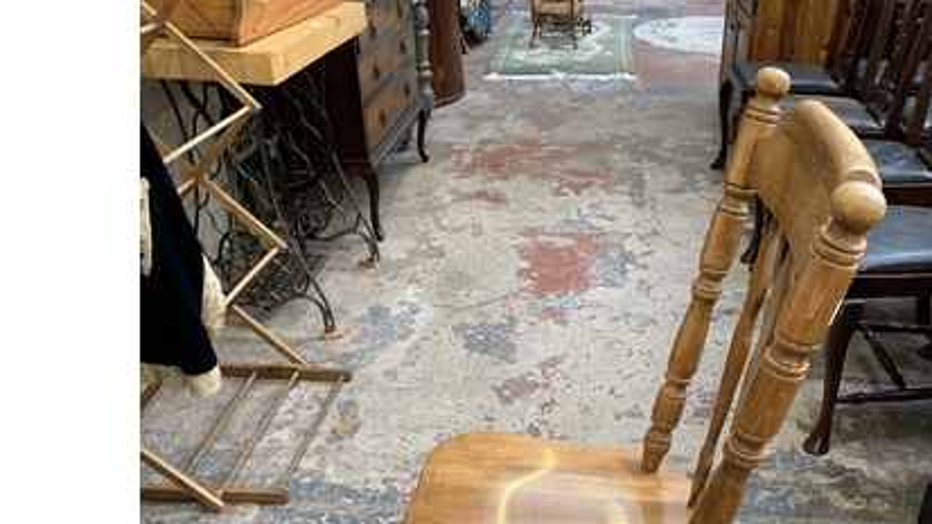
- Which is nearer to the camera, would you say: the black garment or the wooden bureau at (375, 50)?
- the black garment
